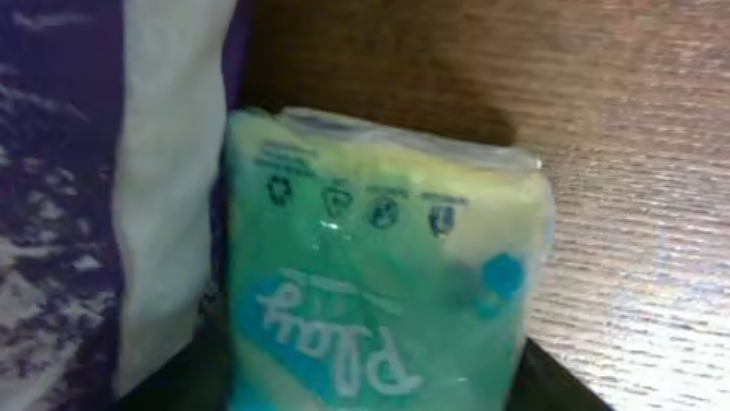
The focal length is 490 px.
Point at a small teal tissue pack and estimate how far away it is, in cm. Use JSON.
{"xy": [386, 268], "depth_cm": 7.2}
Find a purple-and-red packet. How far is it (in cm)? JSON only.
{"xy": [30, 132], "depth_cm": 5.1}
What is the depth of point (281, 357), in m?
0.08
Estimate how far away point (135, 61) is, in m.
0.06
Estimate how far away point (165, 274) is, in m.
0.07
